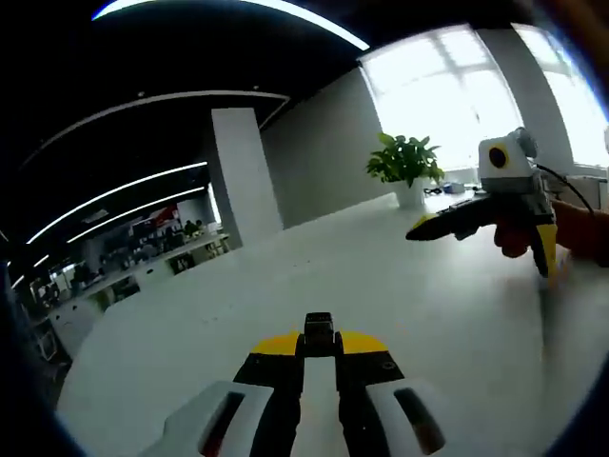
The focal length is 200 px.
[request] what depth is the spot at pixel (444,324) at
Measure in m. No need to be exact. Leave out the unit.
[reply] 0.16
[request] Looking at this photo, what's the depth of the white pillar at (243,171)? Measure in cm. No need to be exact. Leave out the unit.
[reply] 243
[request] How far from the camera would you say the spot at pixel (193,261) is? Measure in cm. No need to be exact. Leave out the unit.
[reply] 368
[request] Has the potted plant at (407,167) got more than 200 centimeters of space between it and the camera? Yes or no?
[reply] No.
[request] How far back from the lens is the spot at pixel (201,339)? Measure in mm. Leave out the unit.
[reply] 241
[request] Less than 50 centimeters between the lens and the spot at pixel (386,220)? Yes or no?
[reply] No.
